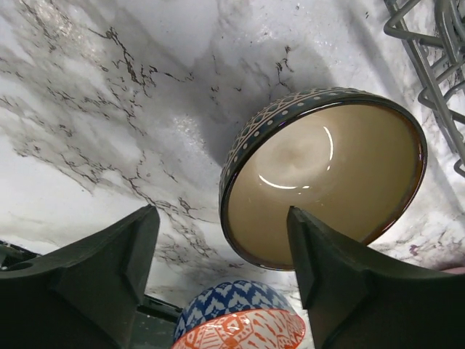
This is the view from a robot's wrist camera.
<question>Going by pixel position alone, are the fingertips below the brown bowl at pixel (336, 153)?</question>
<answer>yes</answer>
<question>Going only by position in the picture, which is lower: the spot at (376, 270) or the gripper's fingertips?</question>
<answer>the spot at (376, 270)</answer>
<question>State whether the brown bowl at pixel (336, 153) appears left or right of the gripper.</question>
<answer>right</answer>
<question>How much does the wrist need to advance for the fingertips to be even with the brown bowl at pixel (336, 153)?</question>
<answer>5.3 centimetres</answer>
